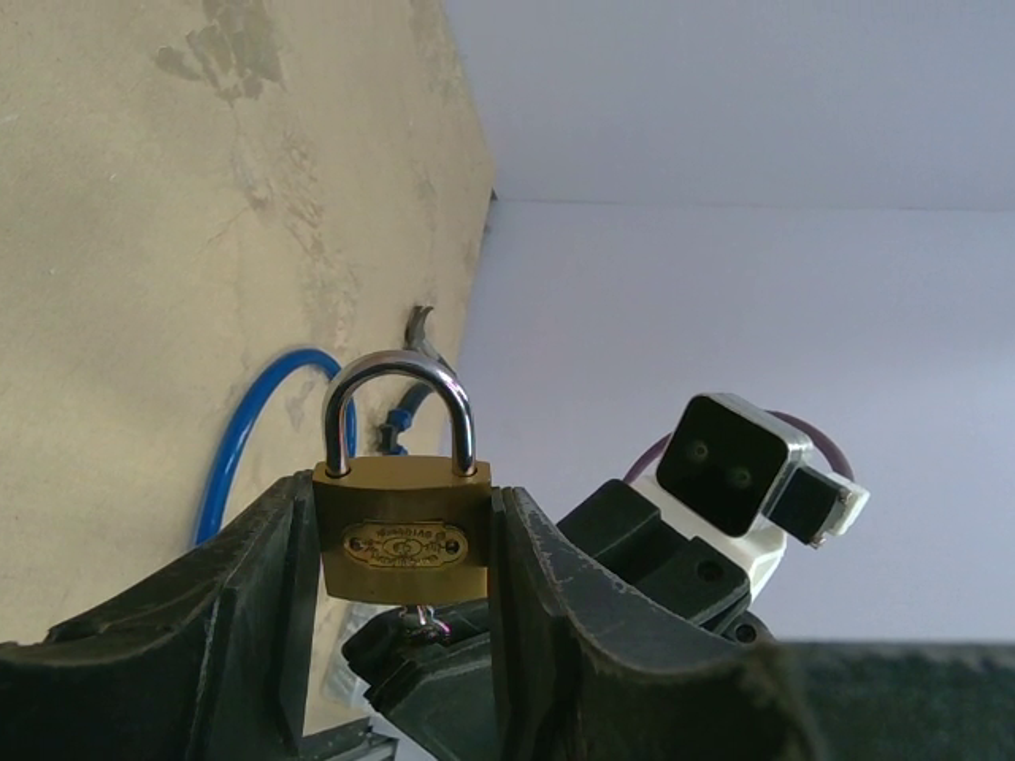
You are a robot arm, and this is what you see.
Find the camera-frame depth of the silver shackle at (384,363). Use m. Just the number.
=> 0.13
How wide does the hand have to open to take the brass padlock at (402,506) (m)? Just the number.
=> 0.03
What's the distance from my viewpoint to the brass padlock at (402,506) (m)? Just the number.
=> 0.13
